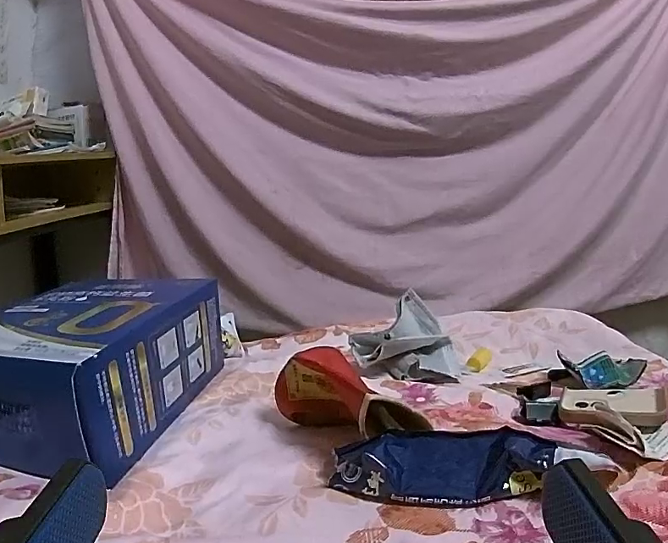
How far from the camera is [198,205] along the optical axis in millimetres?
1239

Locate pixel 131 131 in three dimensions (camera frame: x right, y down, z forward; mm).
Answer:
(-507, -362, 1217)

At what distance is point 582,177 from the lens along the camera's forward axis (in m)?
1.203

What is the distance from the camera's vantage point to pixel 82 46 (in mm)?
1285

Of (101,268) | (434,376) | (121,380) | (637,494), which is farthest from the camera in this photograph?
(101,268)

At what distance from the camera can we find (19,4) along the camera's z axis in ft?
3.937

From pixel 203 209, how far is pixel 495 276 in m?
0.734

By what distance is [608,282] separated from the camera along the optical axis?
122.7 cm

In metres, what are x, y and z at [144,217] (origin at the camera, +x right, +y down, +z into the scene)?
(-0.474, -0.142, 1.245)

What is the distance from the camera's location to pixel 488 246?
1.247m

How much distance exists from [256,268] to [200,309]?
908mm

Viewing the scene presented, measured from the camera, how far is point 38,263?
1.400 metres

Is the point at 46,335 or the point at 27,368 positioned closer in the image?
the point at 27,368

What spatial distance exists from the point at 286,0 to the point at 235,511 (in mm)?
1238

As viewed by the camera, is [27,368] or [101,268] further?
[101,268]

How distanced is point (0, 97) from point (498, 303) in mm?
1457

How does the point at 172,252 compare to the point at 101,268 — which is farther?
the point at 101,268

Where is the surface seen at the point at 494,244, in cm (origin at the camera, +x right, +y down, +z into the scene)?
(39.7, -7.1, 124.5)

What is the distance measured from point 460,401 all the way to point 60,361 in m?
0.251

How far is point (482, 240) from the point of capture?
1.248 meters

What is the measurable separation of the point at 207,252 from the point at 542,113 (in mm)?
910

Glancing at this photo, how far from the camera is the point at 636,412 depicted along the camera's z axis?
0.884ft

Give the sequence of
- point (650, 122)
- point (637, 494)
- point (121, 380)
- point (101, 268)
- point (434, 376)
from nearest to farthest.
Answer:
point (637, 494) < point (121, 380) < point (434, 376) < point (650, 122) < point (101, 268)
